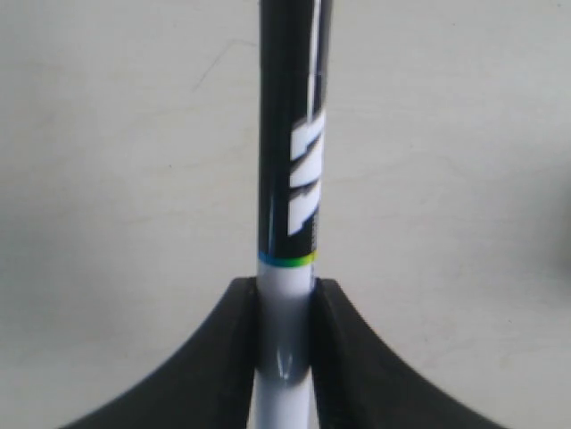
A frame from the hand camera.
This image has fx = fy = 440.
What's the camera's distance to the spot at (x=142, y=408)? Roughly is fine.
6 centimetres

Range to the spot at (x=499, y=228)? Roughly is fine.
17 centimetres

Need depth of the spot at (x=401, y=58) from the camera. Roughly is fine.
16 centimetres

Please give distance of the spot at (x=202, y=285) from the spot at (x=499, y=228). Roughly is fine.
12 centimetres

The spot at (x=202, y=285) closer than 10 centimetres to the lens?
No

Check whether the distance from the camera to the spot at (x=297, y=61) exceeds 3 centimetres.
Yes

